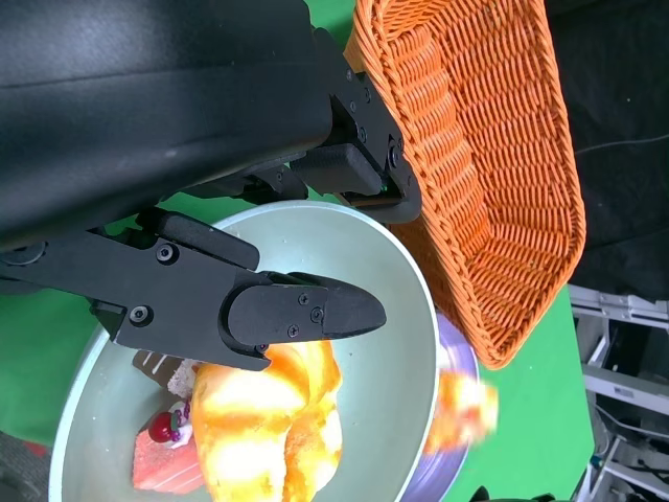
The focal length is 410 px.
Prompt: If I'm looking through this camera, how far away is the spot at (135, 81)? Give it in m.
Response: 0.064 metres

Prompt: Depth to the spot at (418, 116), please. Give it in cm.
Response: 35.1 centimetres

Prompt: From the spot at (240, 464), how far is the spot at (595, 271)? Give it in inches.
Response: 38.2 inches

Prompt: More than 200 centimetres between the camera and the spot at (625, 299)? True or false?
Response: false

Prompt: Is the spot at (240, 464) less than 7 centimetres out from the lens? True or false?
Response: false

